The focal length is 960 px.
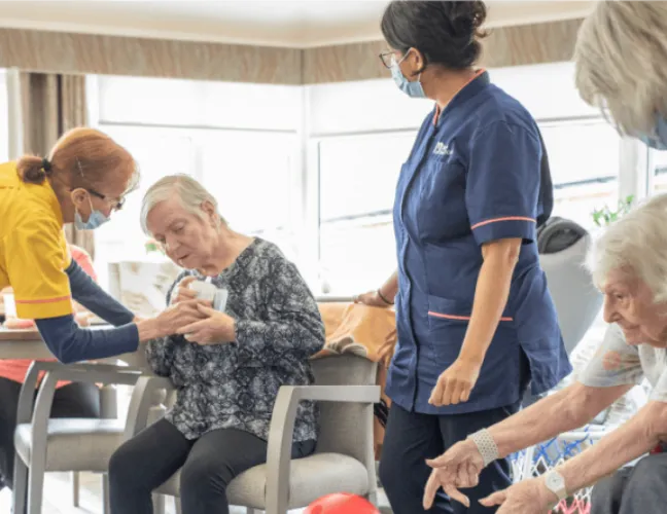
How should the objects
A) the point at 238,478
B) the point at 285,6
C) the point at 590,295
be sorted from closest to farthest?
the point at 238,478
the point at 590,295
the point at 285,6

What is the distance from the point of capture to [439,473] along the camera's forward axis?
164 centimetres

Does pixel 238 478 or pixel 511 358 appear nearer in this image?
pixel 511 358

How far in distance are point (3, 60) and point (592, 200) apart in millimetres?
3739

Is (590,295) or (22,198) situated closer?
(22,198)

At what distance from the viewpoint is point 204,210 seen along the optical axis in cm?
247

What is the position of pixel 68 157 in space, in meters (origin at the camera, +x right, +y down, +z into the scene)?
(-0.66, -0.25, 2.37)

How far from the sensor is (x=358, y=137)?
6688 millimetres

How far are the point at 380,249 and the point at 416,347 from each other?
483 cm

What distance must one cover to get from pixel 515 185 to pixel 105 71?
498 centimetres

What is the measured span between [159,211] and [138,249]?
4.11 metres

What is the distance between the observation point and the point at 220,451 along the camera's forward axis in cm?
221

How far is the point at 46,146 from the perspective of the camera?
19.8 ft

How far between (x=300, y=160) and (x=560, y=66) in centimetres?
205

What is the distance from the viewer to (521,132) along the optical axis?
1.74 m

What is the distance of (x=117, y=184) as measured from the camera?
2.42 metres

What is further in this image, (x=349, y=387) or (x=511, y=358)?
(x=349, y=387)

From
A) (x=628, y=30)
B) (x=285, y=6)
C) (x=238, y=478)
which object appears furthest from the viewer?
(x=285, y=6)

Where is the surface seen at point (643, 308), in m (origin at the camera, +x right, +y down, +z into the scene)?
(0.47, 0.08, 1.46)

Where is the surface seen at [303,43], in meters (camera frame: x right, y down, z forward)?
(-0.22, -1.52, 6.81)

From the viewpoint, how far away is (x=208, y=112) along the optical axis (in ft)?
21.9

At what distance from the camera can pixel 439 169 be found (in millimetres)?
1773

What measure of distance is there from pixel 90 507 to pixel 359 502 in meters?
2.20
